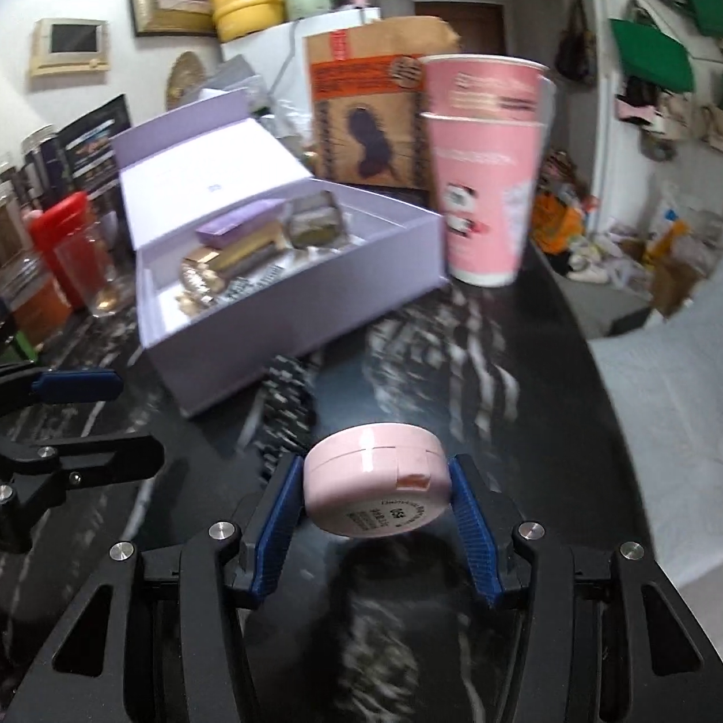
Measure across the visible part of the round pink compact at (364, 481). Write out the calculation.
Physical size ≈ 4.4 cm
Edges: (303, 490), (448, 470)
Size in the image = √((448 − 303)² + (490 − 470)²) = 146 px
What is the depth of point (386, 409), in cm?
19.4
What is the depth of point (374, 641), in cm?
10.9
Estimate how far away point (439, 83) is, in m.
0.171
